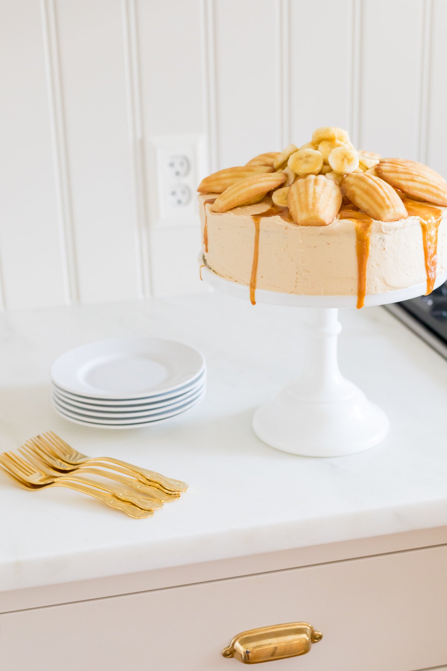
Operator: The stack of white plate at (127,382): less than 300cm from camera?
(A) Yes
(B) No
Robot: A
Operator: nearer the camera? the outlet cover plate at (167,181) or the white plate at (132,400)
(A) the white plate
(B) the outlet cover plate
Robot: A
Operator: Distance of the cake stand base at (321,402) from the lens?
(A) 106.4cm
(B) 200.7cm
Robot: A
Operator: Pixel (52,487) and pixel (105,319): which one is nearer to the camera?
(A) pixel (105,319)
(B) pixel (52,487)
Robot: B
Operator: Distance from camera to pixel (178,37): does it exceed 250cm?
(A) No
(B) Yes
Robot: A
